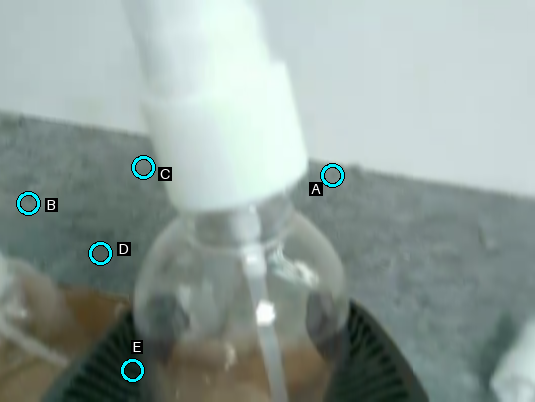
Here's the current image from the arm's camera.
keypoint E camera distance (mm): 90
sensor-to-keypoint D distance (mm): 249
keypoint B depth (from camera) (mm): 271
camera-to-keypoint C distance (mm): 296
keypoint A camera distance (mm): 297
